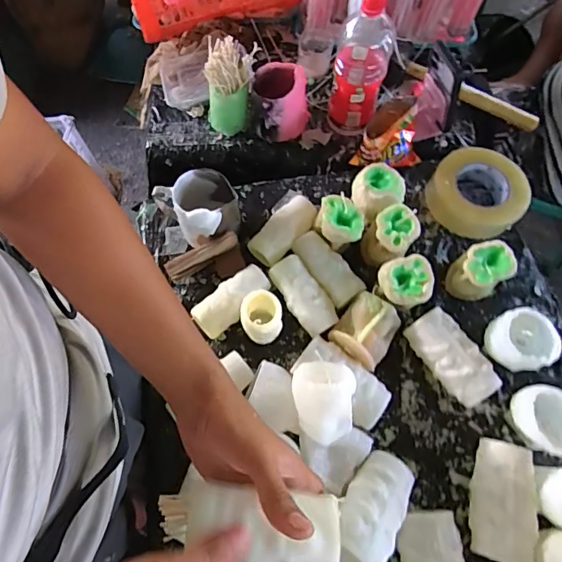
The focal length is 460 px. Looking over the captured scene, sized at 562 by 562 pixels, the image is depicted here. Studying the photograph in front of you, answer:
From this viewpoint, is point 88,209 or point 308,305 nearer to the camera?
point 88,209

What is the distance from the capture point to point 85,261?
366 mm

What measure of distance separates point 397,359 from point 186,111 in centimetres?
53.9

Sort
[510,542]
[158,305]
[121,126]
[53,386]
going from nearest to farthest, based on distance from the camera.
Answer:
[53,386], [158,305], [510,542], [121,126]

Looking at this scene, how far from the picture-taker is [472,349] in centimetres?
62.4

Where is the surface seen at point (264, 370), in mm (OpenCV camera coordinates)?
(-25, 111, 618)

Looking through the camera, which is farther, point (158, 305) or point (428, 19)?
point (428, 19)

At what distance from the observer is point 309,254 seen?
2.180 ft

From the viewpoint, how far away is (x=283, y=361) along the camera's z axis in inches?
26.10

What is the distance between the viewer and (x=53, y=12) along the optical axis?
1.407 m

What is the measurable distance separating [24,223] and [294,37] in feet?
2.253

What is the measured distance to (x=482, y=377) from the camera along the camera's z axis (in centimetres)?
61.4

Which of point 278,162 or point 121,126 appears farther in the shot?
point 121,126

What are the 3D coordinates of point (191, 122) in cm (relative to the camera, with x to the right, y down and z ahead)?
(-16.2, -28.7, 78.2)

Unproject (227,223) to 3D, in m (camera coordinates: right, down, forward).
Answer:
(-0.078, -0.084, 0.644)

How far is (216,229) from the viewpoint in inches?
24.75

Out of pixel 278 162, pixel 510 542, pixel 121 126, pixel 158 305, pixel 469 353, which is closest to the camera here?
pixel 158 305

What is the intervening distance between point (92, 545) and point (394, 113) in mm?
681

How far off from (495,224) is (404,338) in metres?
0.213

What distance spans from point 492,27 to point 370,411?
1.284 metres

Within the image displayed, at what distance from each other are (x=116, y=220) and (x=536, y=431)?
53.5 centimetres

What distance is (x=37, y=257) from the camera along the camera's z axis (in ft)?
1.210

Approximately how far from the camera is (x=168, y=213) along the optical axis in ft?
2.289
